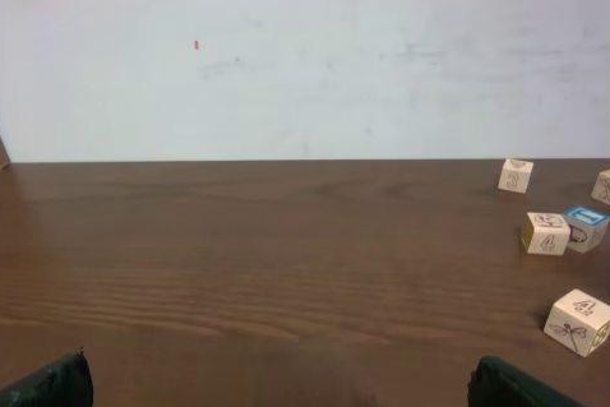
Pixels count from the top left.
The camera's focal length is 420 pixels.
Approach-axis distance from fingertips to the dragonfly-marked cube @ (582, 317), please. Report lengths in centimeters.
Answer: 15.7 centimeters.
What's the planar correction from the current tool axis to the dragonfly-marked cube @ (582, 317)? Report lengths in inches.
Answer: 8.2 inches right / 4.1 inches down.
